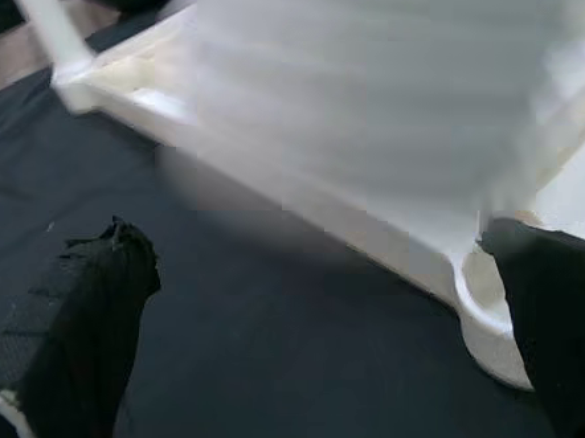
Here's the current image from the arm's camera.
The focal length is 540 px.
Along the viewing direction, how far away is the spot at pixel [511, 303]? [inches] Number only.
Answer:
3.8
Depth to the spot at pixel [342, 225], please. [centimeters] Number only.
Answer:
27.8
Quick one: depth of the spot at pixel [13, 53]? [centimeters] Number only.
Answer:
92.4
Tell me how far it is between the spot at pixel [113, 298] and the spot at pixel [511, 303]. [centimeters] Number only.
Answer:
6.8
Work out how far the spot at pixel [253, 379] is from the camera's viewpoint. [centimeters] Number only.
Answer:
23.9
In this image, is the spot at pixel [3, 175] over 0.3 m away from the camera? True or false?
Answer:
True.
